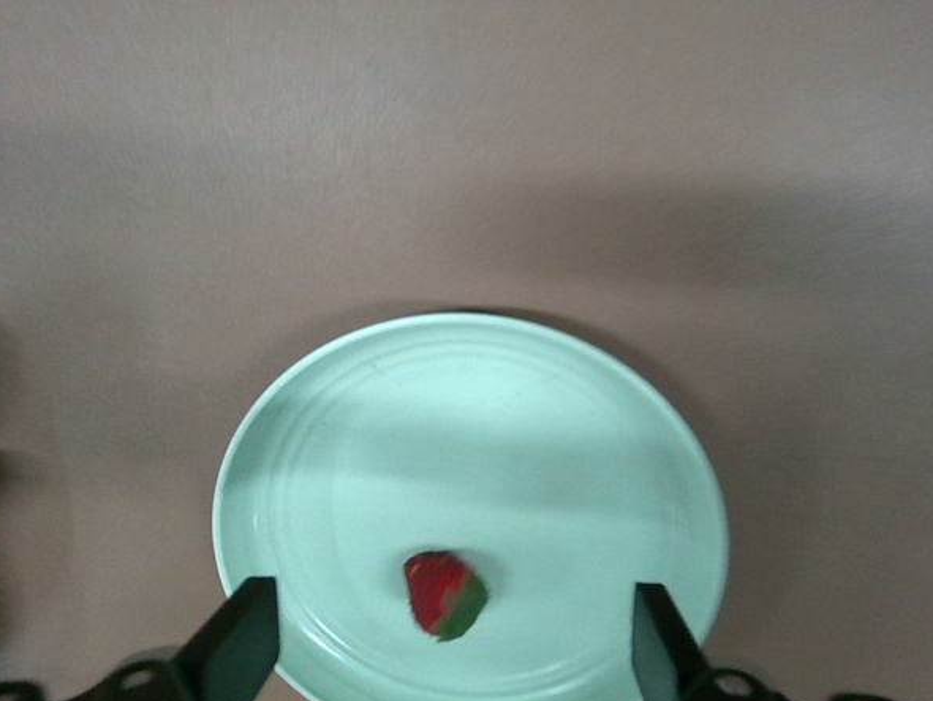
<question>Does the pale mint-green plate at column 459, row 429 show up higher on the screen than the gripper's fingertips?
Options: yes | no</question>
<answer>yes</answer>
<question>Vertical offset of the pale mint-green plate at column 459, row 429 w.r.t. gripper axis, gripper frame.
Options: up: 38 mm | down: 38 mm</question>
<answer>up: 38 mm</answer>
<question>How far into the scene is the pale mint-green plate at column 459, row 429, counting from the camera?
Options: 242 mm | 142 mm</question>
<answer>242 mm</answer>
